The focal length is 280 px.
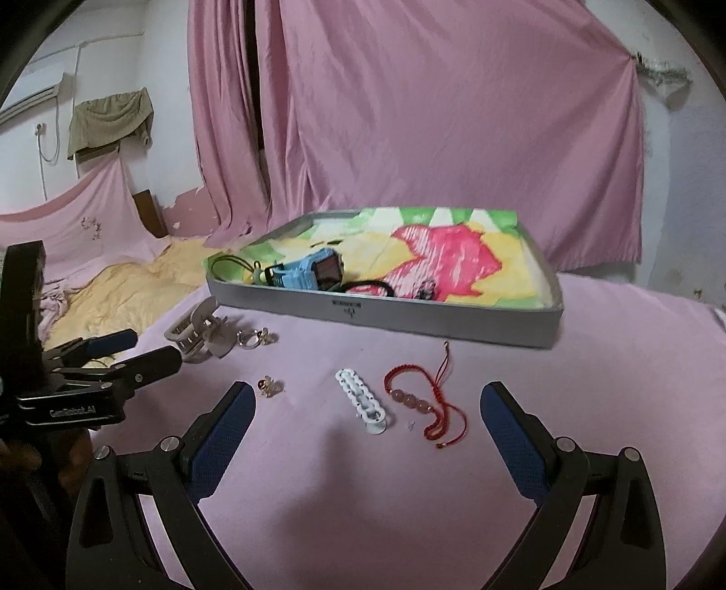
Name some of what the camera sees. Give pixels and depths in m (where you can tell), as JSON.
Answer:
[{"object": "grey tray", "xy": [386, 316], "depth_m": 0.211}, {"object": "blue watch", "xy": [309, 272], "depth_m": 0.243}, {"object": "white hair clip", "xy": [363, 402], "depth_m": 0.164}, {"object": "black hair tie", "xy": [370, 287]}, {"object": "red bead bracelet", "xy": [422, 404]}]

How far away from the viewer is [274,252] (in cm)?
38.1

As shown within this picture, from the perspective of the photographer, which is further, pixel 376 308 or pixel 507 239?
pixel 507 239

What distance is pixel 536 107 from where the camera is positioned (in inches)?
25.38

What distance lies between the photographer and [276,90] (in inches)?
34.41

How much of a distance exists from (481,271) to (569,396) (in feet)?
0.585

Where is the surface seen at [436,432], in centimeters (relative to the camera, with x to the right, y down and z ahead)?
(4.0, 7.1, 14.3)

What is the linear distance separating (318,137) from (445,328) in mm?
1001

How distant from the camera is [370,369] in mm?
191

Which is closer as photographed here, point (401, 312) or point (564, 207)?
point (401, 312)

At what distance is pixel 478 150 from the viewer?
810 millimetres

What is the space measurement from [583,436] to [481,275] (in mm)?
201

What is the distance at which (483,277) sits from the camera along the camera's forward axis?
27.7cm

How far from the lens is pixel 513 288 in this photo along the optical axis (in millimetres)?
251

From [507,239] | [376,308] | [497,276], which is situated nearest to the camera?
[376,308]

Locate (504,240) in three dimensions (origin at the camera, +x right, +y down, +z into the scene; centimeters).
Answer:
(18.6, -8.7, 33.2)

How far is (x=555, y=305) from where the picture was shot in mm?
180

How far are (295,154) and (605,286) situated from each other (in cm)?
107.6
